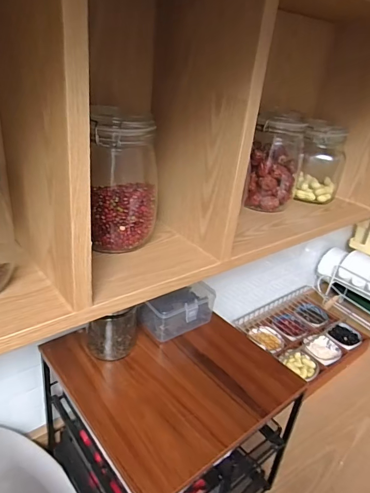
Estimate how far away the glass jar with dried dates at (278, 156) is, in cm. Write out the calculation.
Endpoints: (284, 112), (267, 213)
Real span ≈ 17.9 cm
Span in the image = √((284 - 267)² + (213 - 112)²) = 102 px
Focal length ≈ 370 px
Depth = focal length · real span / span in the image = 370 · 17.9 / 102 = 64.9 cm
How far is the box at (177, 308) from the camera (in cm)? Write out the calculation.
Endpoints: (140, 324), (215, 295)
Real span ≈ 14.1 cm
Span in the image = √((215 - 140)² + (324 - 295)²) = 80 px
Depth = focal length · real span / span in the image = 370 · 14.1 / 80 = 65.2 cm
